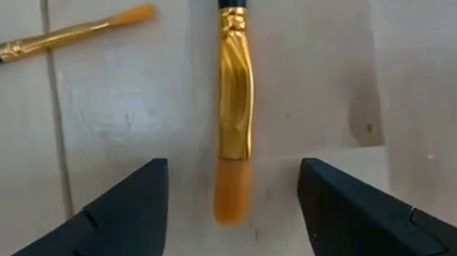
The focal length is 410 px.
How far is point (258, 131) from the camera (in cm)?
10.6
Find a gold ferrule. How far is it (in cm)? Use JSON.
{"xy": [236, 81], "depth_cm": 10.4}
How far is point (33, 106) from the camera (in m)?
0.108
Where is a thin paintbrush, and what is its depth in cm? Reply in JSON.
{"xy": [11, 51], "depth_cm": 10.6}
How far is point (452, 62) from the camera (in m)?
0.104
